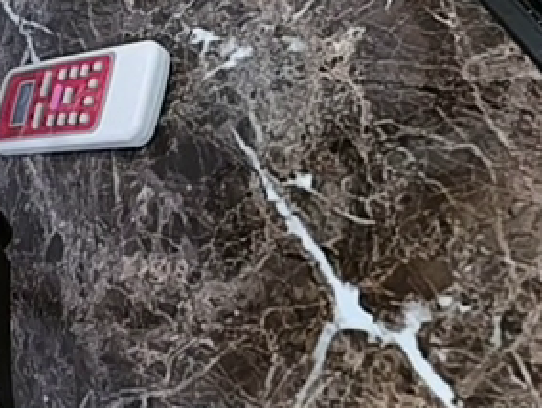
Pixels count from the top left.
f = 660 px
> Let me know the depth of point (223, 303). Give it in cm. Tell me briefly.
It's about 27.8 cm away.
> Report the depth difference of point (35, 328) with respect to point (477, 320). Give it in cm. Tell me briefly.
Around 12.1 cm deeper.
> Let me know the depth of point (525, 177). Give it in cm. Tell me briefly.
The depth is 22.3 cm.
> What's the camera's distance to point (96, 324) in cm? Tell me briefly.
Estimated at 31.6 cm.
